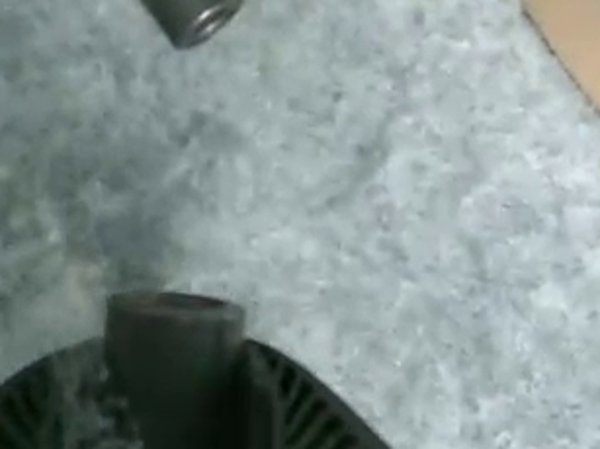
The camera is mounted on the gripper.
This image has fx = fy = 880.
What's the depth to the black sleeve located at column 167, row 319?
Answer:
About 10.7cm
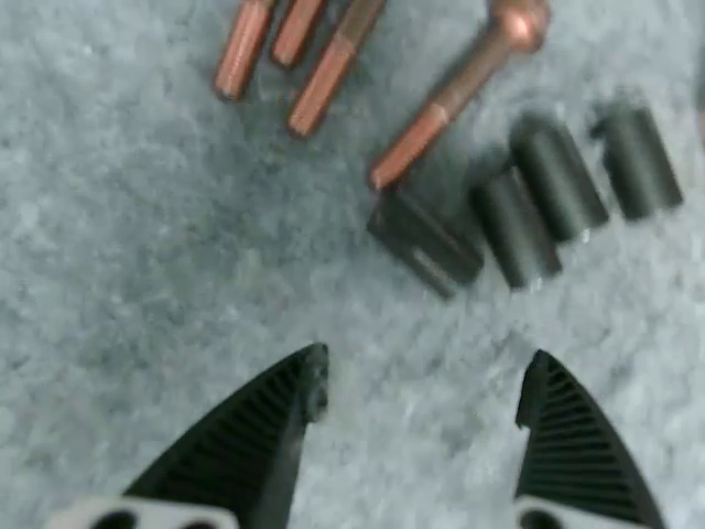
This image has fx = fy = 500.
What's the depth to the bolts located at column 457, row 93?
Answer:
About 15.4cm
